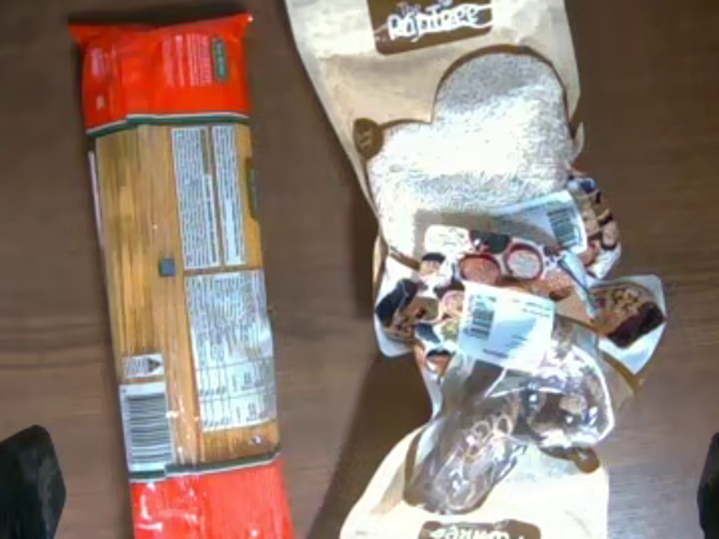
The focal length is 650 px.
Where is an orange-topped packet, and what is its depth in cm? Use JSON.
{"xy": [163, 75], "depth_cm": 34.0}
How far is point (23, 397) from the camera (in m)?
0.354
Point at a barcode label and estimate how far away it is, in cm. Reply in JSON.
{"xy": [145, 423], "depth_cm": 33.0}
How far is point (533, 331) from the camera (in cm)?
34.1
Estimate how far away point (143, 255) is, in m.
0.335
